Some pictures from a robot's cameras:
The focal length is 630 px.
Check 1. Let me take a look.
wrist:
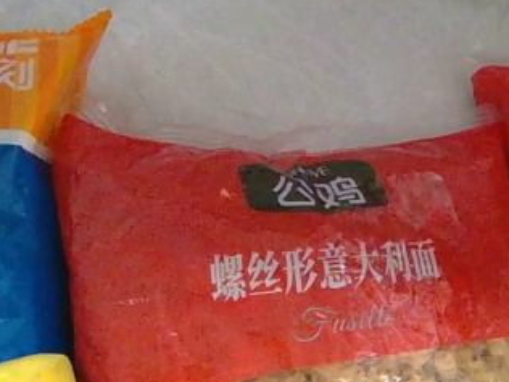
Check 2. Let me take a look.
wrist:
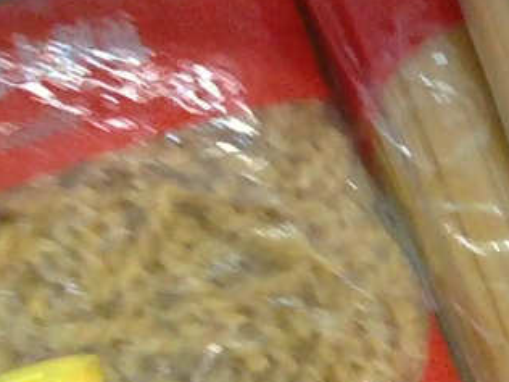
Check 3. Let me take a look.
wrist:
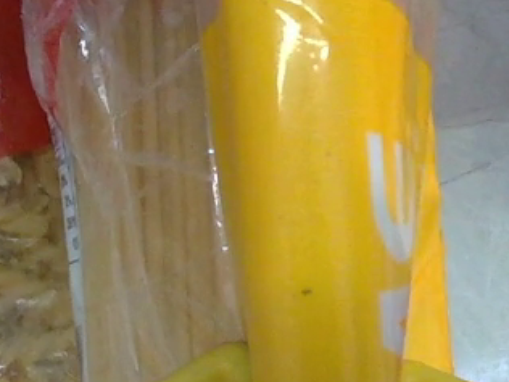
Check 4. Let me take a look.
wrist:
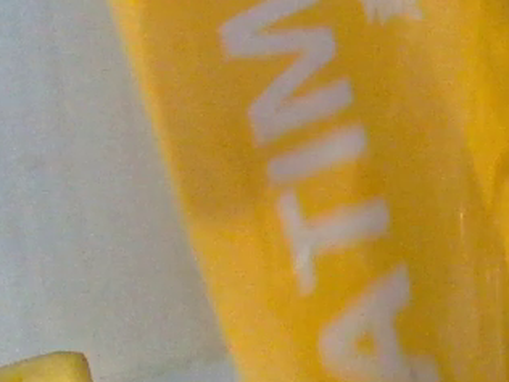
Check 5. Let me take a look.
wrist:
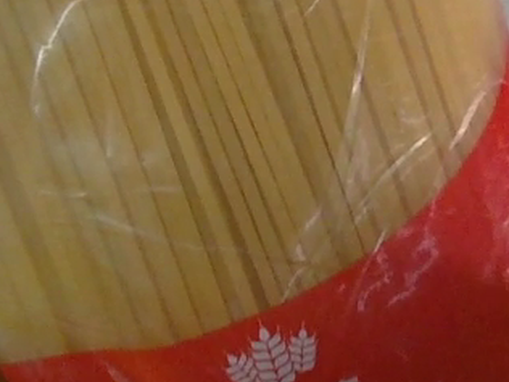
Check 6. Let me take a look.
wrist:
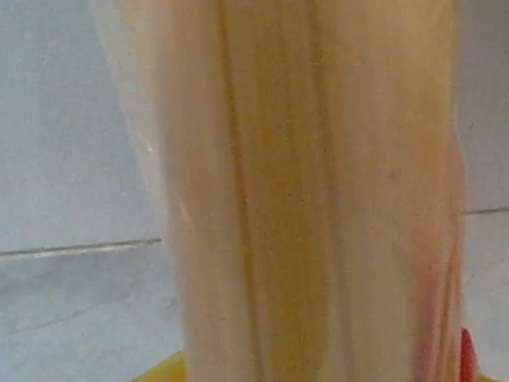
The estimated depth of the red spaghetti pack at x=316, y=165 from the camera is 6.4cm.
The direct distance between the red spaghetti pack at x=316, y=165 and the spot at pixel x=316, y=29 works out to 1.4cm.
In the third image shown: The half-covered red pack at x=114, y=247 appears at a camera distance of 12.8cm.
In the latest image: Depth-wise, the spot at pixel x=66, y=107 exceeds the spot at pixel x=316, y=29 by 6.0cm.
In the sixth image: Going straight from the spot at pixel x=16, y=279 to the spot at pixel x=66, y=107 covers 9.5cm.
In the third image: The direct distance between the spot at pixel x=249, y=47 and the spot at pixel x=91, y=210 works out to 8.0cm.
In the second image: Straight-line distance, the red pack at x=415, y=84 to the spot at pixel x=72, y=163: 9.6cm.
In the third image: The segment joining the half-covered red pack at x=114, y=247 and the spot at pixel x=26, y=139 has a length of 3.9cm.
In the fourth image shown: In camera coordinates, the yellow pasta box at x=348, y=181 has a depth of 8.4cm.
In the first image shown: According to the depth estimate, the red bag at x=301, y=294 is 19.1cm from the camera.
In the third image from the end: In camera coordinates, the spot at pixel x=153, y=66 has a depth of 9.6cm.
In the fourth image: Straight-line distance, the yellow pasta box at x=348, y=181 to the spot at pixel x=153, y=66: 3.5cm.
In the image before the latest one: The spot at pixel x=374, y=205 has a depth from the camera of 7.6cm.
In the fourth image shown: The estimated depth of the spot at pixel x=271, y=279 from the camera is 8.9cm.
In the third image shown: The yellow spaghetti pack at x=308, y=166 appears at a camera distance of 5.7cm.
